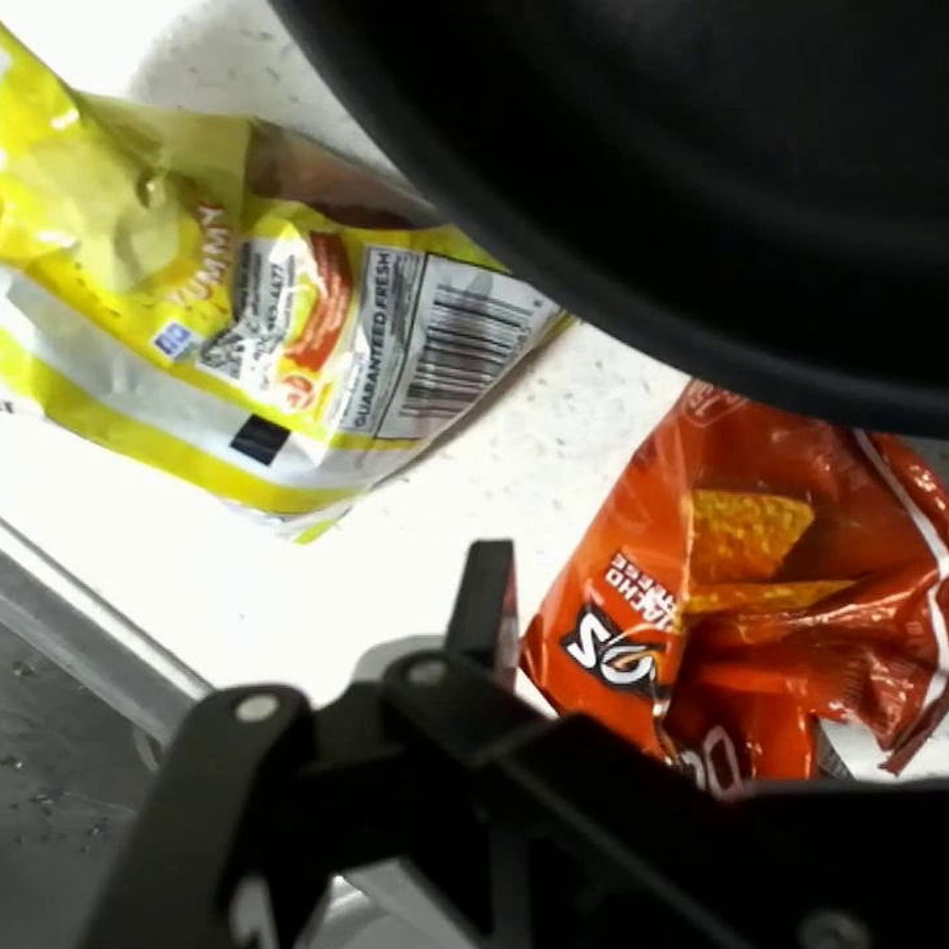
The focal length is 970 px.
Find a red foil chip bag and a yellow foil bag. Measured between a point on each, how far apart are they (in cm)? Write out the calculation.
Red foil chip bag: at (747, 617), depth ≈ 21.0 cm
Yellow foil bag: at (127, 268), depth ≈ 18.1 cm
Offset across the image ≈ 14.0 cm
Depth offset = 21.0 − 18.1 = 2.9 cm
Total distance = √(offset across the image² + depth offset²) = √(14.0² + 2.9²) = 14.3 cm
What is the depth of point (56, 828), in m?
0.612
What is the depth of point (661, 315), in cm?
17.7
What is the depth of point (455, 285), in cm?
20.8
